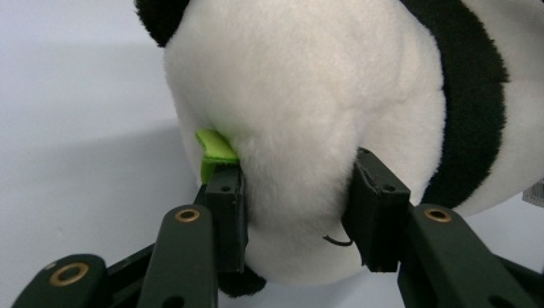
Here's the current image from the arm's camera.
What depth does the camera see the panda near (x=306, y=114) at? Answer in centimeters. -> 7.8 centimetres
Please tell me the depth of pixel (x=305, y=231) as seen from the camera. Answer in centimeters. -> 9.3 centimetres
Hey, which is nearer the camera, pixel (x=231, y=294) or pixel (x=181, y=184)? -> pixel (x=231, y=294)
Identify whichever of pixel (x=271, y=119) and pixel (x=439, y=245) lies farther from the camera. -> pixel (x=271, y=119)
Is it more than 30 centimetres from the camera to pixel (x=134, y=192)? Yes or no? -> no
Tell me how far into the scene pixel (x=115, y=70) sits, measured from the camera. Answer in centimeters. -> 17.4 centimetres
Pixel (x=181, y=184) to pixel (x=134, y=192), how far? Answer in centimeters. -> 2.4 centimetres
